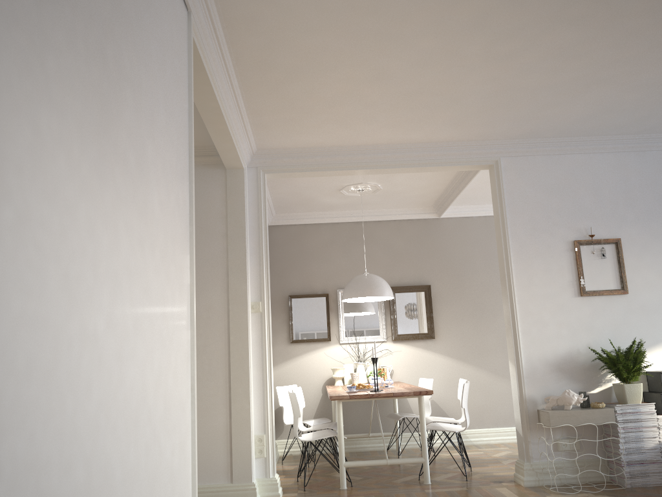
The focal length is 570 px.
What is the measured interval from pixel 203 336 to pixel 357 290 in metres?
1.73

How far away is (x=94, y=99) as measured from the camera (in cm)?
144

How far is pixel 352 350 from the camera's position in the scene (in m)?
6.70

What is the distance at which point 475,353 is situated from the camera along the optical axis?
6.73 m

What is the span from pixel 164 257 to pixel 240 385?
99.9 inches

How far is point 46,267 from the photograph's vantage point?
1141 mm

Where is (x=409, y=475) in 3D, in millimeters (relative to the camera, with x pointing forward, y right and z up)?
(5030, 689, -1914)

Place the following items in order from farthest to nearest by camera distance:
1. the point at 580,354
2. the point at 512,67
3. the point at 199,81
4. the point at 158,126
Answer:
the point at 580,354, the point at 512,67, the point at 199,81, the point at 158,126

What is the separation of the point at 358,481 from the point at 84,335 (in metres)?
4.09

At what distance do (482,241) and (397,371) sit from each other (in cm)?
188

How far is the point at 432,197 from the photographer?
6511 millimetres

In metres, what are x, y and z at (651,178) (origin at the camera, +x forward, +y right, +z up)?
(4.91, 2.75, 0.67)

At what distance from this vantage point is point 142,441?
5.58 ft

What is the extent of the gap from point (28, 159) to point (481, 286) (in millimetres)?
6277

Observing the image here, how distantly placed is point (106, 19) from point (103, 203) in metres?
0.52

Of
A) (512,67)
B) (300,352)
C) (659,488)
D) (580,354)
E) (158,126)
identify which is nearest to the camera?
(158,126)

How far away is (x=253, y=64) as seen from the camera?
3402 mm

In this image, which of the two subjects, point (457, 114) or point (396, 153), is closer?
point (457, 114)

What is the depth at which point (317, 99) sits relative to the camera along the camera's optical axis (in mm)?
3913

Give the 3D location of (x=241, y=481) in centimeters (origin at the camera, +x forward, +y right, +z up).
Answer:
(427, -67, -167)

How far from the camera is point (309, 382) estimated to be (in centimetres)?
663

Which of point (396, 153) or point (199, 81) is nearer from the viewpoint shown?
point (199, 81)
